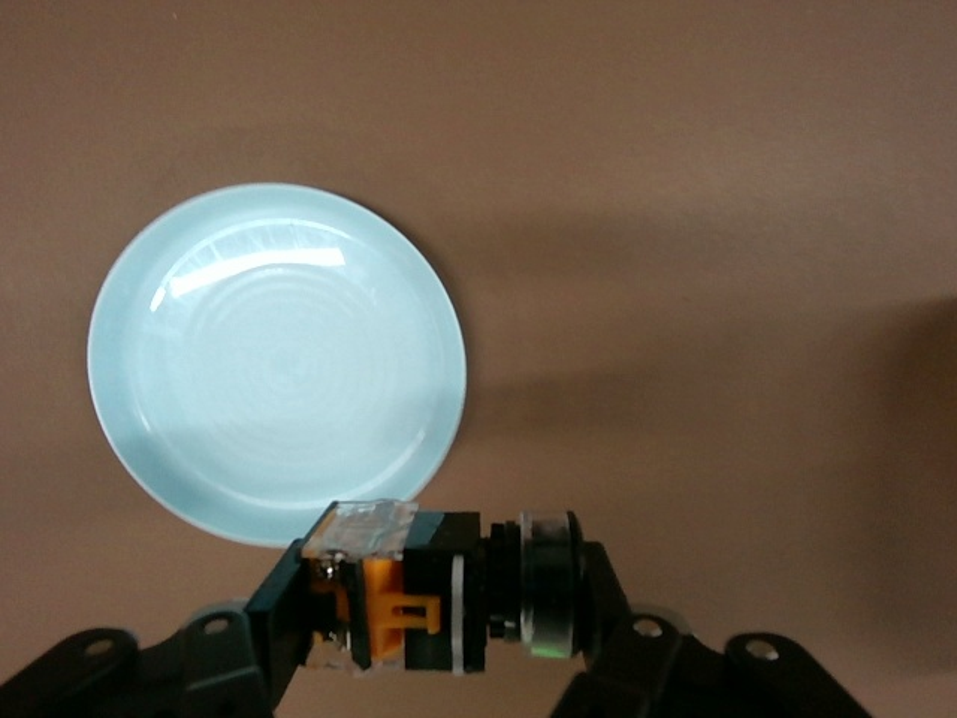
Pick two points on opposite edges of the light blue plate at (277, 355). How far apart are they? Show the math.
Actual size: about 18.3 cm
Edges: (100, 422), (445, 295)
Size in the image = sqrt((445 - 100)^2 + (422 - 295)^2) = 368 px
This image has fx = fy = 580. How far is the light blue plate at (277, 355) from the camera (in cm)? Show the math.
Depth = focal length * actual size / size in the image = 580 * 18.3 / 368 = 28.8 cm
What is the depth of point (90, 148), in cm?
27.9
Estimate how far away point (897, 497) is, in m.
0.364
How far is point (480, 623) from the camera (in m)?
0.131
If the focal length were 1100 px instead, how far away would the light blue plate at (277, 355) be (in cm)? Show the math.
Depth = focal length * actual size / size in the image = 1100 * 18.3 / 368 = 54.7 cm
